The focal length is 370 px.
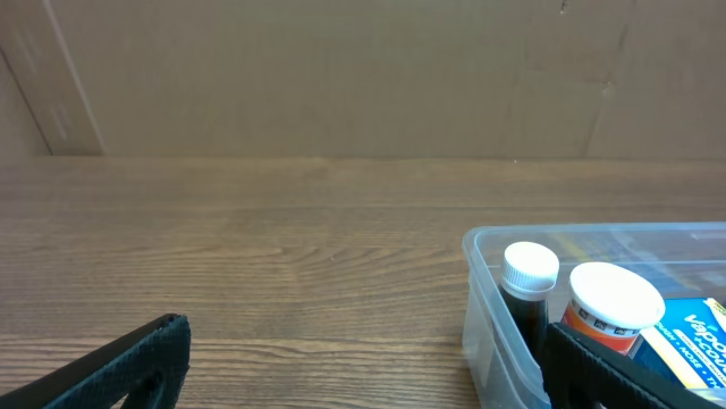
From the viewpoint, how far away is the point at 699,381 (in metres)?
0.227

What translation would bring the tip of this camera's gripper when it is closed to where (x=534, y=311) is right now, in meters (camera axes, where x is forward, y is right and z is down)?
(0.108, 0.095, 0.025)

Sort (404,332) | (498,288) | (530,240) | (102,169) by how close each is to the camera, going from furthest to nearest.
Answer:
(102,169) → (404,332) → (530,240) → (498,288)

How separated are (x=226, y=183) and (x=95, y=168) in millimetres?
231

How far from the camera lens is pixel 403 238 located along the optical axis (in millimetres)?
420

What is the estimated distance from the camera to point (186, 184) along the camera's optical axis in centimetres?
53.0

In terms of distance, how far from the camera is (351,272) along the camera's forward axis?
36.8 cm

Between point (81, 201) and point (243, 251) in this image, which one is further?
point (81, 201)

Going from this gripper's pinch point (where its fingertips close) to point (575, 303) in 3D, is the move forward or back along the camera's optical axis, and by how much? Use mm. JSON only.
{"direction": "forward", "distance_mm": 57}

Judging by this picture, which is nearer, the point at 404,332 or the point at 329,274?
the point at 404,332

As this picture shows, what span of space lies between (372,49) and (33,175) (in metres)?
0.545

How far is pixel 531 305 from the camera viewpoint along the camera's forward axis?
0.202 m

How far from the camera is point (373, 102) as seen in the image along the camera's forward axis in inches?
22.57

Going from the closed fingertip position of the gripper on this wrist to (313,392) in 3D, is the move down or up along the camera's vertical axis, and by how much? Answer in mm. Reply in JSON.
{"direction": "down", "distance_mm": 97}

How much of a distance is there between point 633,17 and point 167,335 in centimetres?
67.3

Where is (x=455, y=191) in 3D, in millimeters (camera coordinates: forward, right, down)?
(518, 127, -20)

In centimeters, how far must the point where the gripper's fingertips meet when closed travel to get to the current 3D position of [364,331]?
22.0

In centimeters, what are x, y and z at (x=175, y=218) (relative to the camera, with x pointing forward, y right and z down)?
(45.0, -23.2, 1.6)

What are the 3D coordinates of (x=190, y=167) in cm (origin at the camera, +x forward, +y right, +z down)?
(58.1, -27.6, -6.0)

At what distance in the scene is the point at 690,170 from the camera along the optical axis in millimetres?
585

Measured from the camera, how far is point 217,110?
1.895 feet

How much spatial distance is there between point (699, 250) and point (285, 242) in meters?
0.363

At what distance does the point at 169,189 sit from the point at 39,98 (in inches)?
10.90

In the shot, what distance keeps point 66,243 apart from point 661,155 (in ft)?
2.861

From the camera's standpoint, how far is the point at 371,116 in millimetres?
584

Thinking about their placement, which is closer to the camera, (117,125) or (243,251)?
(243,251)

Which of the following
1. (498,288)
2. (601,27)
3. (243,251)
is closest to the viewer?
(498,288)
